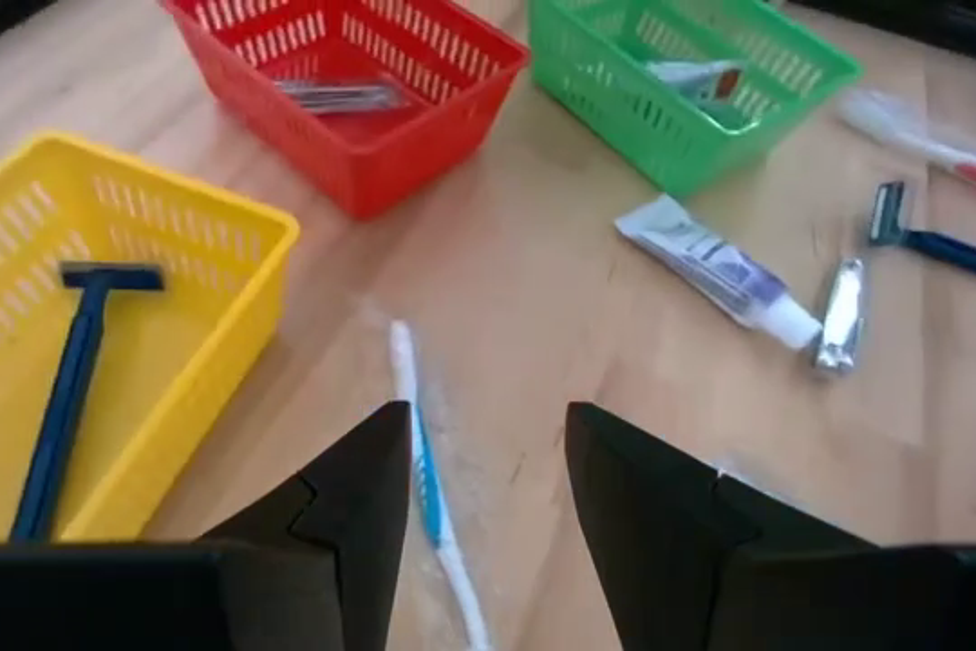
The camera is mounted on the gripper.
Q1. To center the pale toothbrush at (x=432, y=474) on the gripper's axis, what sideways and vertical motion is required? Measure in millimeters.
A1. Left: 13 millimeters / down: 69 millimeters

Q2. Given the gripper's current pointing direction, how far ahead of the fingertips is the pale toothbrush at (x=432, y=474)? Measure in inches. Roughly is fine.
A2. ~4 inches

